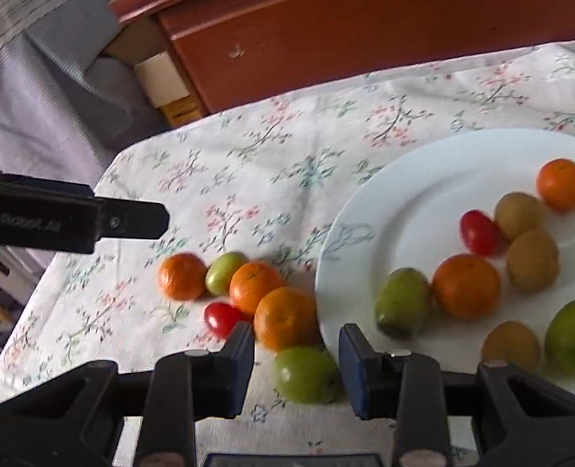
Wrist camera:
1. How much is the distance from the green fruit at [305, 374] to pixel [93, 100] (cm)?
approx. 51 cm
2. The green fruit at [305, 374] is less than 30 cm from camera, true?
yes
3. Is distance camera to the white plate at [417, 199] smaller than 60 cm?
yes
